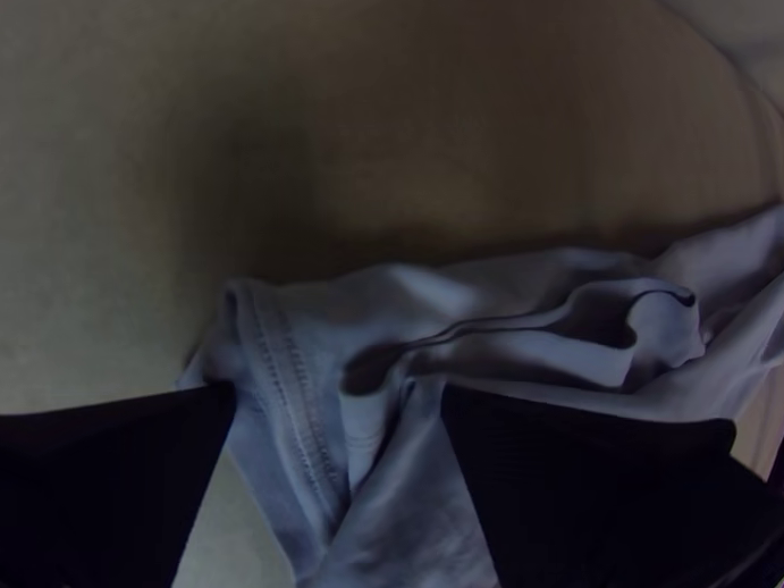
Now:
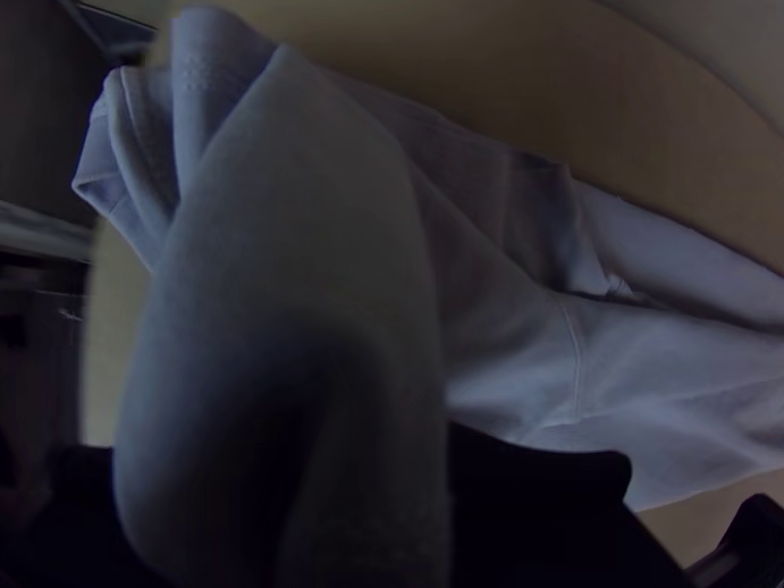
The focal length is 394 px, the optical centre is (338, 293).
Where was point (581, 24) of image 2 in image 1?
out of view
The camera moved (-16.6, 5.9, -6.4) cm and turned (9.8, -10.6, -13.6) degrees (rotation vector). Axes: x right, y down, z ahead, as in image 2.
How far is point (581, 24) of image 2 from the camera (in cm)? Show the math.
In image 1: out of view, so can't triangulate
Depth ≈ 19.1 cm
